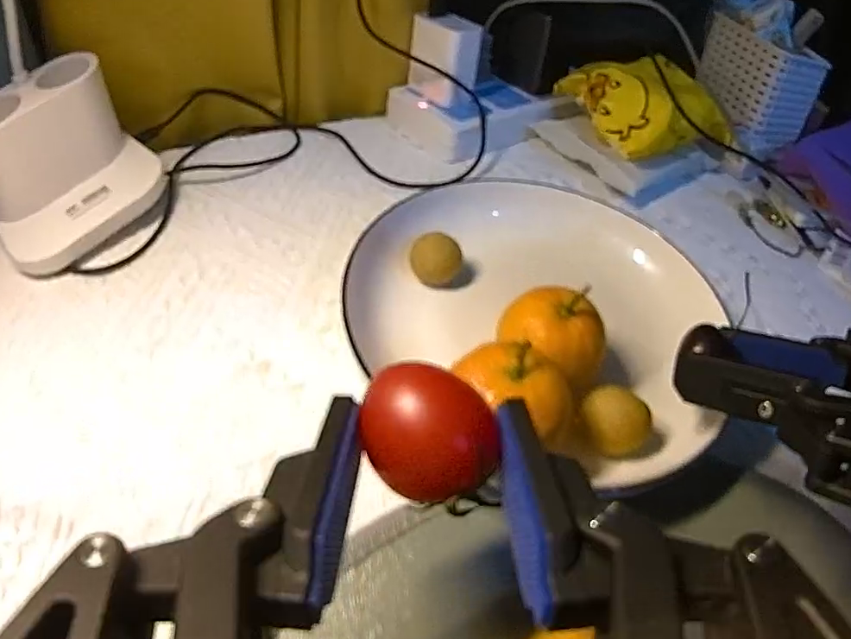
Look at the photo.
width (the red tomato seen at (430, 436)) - 2.8 cm
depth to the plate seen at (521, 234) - 27.4 cm
